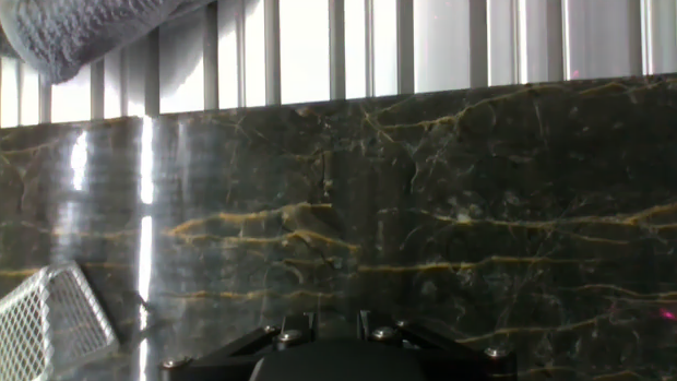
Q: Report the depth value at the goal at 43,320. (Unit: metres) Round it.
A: 0.28
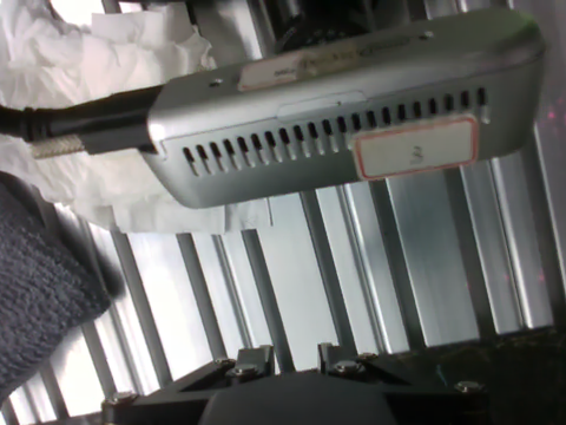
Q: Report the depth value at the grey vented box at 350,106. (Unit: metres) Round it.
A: 0.10
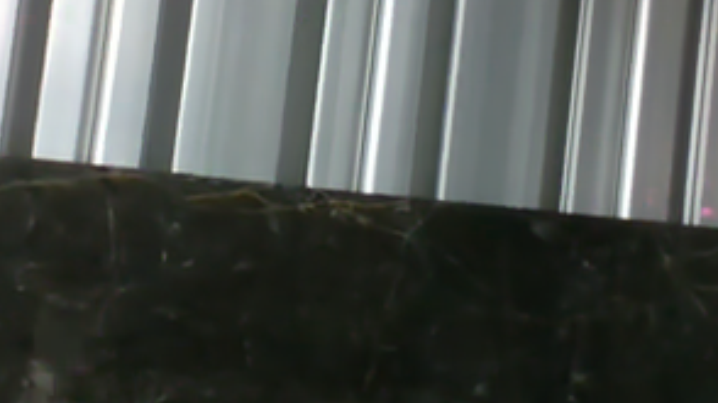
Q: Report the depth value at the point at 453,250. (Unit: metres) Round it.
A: 0.33
